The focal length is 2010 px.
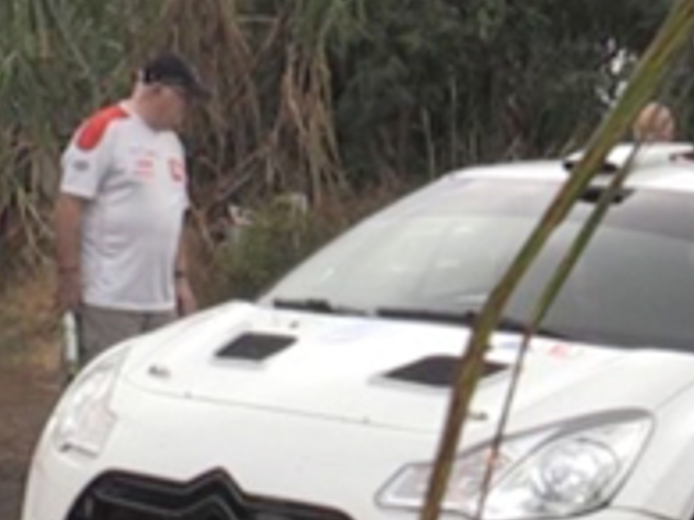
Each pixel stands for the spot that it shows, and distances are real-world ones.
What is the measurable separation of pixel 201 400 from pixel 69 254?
2423 mm

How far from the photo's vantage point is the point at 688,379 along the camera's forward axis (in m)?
5.27

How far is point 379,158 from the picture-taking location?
15182 mm

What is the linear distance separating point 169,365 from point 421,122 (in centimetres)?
1002

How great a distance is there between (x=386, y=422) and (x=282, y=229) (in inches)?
307

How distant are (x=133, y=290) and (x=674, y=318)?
260cm

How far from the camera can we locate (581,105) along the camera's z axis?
50.2ft

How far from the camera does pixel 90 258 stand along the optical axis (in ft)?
25.0

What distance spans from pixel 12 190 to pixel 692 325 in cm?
855

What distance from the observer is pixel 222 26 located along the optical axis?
42.0 ft

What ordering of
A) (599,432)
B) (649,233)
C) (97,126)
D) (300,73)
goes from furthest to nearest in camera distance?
1. (300,73)
2. (97,126)
3. (649,233)
4. (599,432)

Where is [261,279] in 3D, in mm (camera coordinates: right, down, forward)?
(-526, 122, 12424)

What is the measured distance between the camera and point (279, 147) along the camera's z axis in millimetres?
13167

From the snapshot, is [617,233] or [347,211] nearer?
[617,233]

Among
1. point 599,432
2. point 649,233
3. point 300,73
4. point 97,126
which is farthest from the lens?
point 300,73

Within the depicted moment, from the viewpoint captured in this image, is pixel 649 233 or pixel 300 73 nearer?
pixel 649 233

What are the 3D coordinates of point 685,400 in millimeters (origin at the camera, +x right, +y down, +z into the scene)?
(873, 362, 5161)

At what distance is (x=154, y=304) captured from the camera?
25.1 feet

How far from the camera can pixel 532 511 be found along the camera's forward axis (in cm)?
484

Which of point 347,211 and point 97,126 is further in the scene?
point 347,211

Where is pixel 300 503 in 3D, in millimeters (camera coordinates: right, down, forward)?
(-113, 596, 4893)

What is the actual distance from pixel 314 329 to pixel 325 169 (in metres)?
7.55

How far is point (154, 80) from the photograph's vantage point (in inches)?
298
